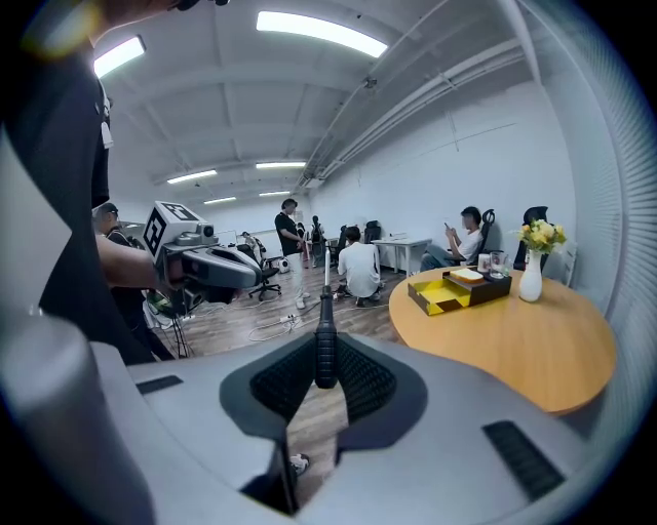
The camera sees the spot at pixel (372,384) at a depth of 61 millimetres.
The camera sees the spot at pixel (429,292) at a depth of 634 millimetres.
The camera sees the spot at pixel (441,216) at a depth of 2041 millimetres.
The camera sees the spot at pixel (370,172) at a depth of 3330 millimetres.
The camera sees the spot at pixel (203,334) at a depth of 1642 millimetres.
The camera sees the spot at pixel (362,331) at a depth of 1529 millimetres.
